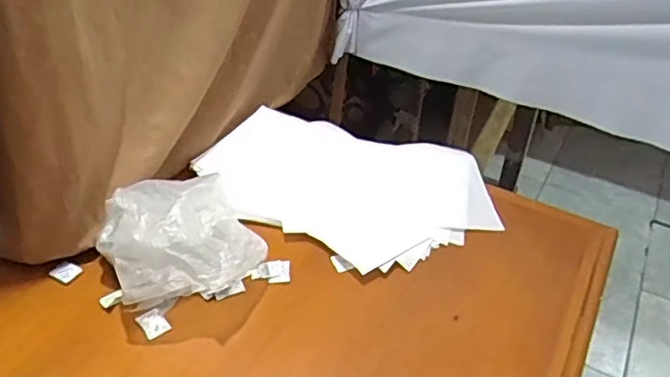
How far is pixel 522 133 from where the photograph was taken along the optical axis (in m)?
1.585

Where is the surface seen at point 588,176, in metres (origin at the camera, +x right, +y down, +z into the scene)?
(0.924, -0.043, 2.221)

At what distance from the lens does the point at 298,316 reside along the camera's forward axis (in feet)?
2.547

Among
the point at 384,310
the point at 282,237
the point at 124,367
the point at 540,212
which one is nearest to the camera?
the point at 124,367

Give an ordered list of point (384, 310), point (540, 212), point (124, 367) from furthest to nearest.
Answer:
point (540, 212) > point (384, 310) > point (124, 367)

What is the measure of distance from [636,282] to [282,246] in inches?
52.68

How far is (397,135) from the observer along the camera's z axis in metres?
1.952

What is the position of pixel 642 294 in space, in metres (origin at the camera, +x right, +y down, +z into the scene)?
(0.900, 0.309, 1.779)

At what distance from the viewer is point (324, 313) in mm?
778

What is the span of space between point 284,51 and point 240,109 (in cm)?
15.5

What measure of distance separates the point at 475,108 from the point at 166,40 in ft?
3.472

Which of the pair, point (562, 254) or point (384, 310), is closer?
point (384, 310)

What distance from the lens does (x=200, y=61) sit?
36.11 inches

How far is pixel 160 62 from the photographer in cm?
84.5

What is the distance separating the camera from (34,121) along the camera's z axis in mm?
684

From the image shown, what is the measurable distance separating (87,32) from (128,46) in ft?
0.279

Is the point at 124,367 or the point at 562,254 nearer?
the point at 124,367

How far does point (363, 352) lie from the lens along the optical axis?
73.8 cm

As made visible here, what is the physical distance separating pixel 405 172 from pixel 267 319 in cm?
39.6

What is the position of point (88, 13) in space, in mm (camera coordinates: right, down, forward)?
(-287, -203, 707)

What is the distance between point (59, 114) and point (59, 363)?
28.8 cm

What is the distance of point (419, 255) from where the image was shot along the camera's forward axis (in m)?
0.859

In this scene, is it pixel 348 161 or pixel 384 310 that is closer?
pixel 384 310
